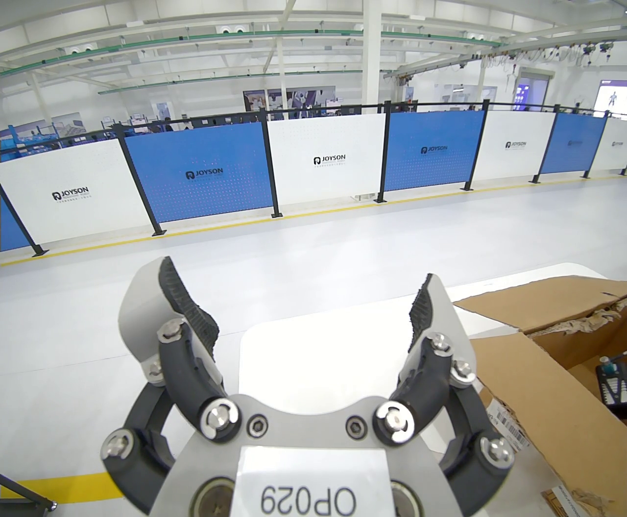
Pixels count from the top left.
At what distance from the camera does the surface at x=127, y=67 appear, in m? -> Depth: 6.829 m.
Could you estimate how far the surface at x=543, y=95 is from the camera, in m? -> Somewhere near 7.533 m.
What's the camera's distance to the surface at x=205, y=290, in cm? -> It's roughly 172.5 cm from the lens.
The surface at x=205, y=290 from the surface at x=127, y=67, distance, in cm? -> Estimated: 954.0 cm.
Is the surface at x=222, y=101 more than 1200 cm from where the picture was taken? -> No.
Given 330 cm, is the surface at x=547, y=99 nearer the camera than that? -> No.
